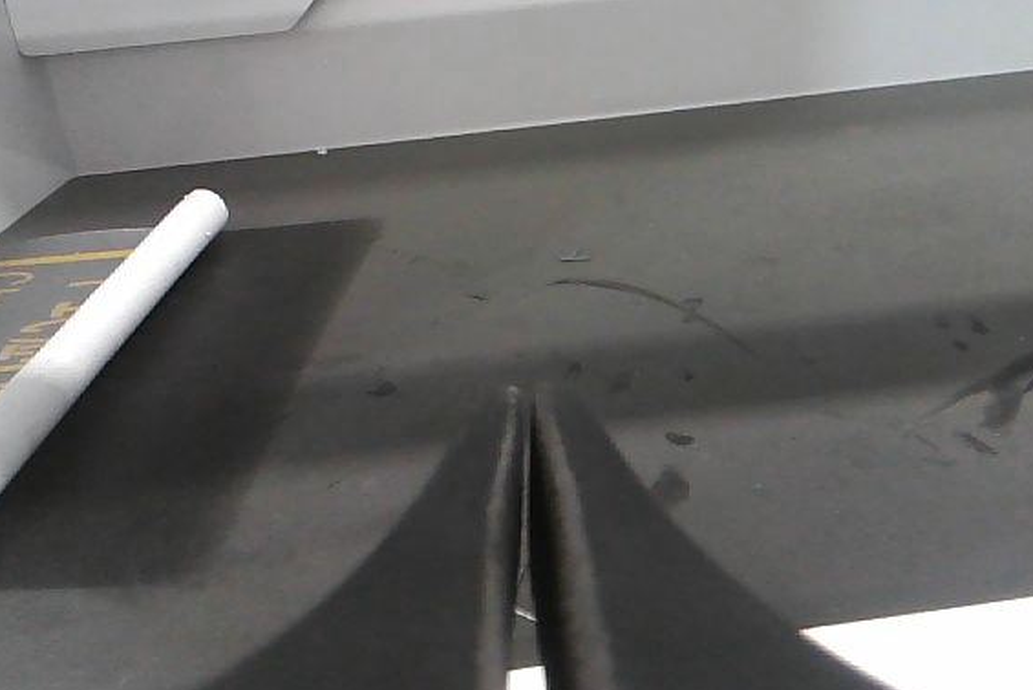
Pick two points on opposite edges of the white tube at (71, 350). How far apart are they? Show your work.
Actual span ≈ 3.0 cm
Opposite edges: (53, 336), (97, 372)
Apparent span = sqrt((97 - 53)^2 + (372 - 336)^2) = 57 px
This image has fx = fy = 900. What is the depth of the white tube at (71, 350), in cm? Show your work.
Distance from the camera = focal length * actual span / apparent span = 900 * 3.0 / 57 = 47.4 cm
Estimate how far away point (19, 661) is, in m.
0.331
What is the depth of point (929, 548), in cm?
34.2
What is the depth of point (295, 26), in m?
0.925
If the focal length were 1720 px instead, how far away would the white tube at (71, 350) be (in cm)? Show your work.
Distance from the camera = focal length * actual span / apparent span = 1720 * 3.0 / 57 = 90.5 cm
